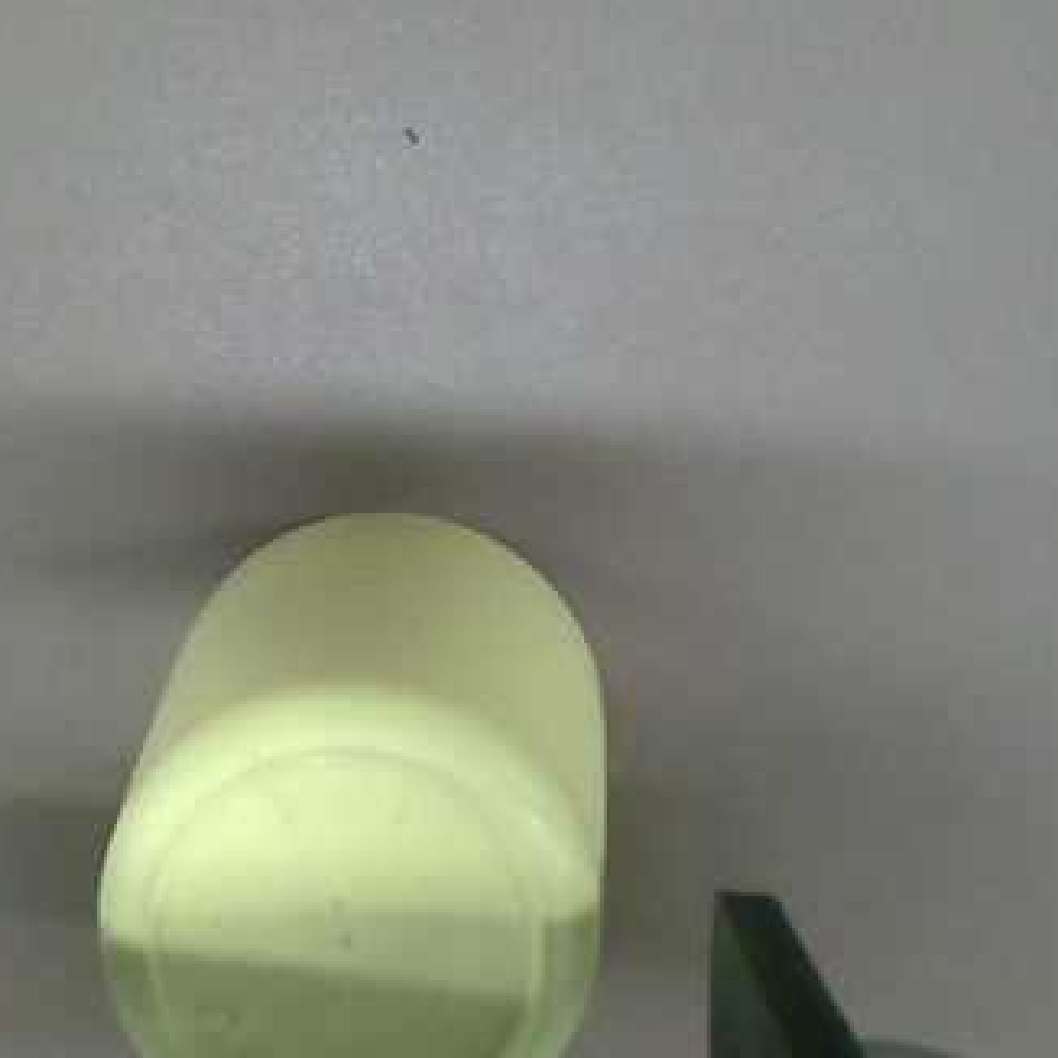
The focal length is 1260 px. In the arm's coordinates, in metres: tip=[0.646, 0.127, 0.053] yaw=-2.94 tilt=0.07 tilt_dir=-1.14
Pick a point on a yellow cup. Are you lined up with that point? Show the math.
Yellow cup: at (352, 851)
Spot straight below the gripper: (354, 923)
Gap right in the image: about 0.002 m
Gap up in the image: about 0.020 m
Image right, in the arm's axes = (cos(yaw), sin(yaw)) = (cos(-2.94), sin(-2.94)) = (-0.980, -0.200)
Image up, in the arm's axes = (-sin(yaw), cos(yaw)) = (0.200, -0.980)
Move = gap right * image right + gap up * image up = 0.002 * (-0.980, -0.200) + 0.020 * (0.200, -0.980) = (0.002, -0.020) m
Goal = tip + move = (0.646, 0.127) + (0.002, -0.020) = (0.648, 0.107) m
Distance to move = sqrt(0.002^2 + (-0.020)^2) = 0.02010 m
Lined up (within 0.02 m)? 0.02010 >= 0.02, so no
